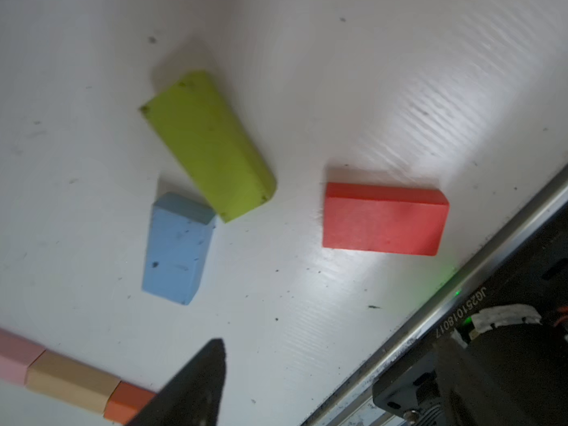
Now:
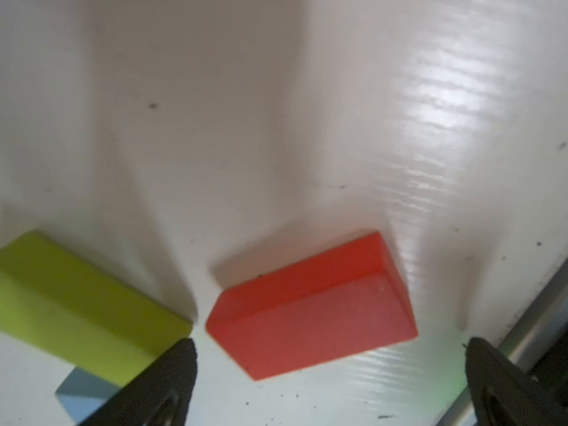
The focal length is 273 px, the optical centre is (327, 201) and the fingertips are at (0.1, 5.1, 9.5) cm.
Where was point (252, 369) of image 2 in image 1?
[326, 237]
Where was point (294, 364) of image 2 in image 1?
[355, 245]
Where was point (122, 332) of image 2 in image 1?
[250, 168]
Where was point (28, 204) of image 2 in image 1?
[215, 50]
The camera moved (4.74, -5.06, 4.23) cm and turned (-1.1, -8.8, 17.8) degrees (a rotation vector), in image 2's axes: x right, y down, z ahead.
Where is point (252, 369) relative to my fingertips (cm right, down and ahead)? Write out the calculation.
Same point in image 1: (326, 237)
Lens distortion: small
With the camera's turn undone = (326, 237) rotated by (1.1, 8.8, -17.8) degrees = (378, 224)
Parallax in y = 224 - 369 = -145 px
Pixels from centre = 224 - 201 = 23 px
Depth = (focal length * move down - pixels from centre * move ahead) / parallax = (273 * (-5.06) - 23 * 4.23) / (-145) = (-1381.38 - 97.29) / (-145) = -1478.67 / (-145) = 10.2 cm
Right of the camera ≈ -2.8 cm
Down from the camera ≈ 5.9 cm
Offset = (right, down, depth) - fingertips = (-2.8, 5.9, 10.2) - (0.1, 5.1, 9.5) = (-2.9, 0.8, 0.7) cm
Is that point where the fingertips would close? maybe
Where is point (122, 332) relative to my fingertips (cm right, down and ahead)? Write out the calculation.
Same point in image 1: (250, 168)
Lens distortion: small
With the camera's turn undone = (250, 168) rotated by (1.1, 8.8, -17.8) degrees = (286, 182)
Parallax in x = 286 - 122 = 164 px
Pixels from centre = 286 - 327 = -41 px
Depth = (focal length * move right - pixels from centre * move ahead) / parallax = (273 * 4.74 - (-41) * 4.23) / 164 = (1294.02 - (-173.43)) / 164 = 1467.45 / 164 = 8.9 cm
Right of the camera ≈ -6.7 cm
Down from the camera ≈ 4.0 cm
Offset = (right, down, depth) - fingertips = (-6.7, 4.0, 8.9) - (0.1, 5.1, 9.5) = (-6.8, -1.1, -0.6) cm
Is that point where the fingertips would close? no
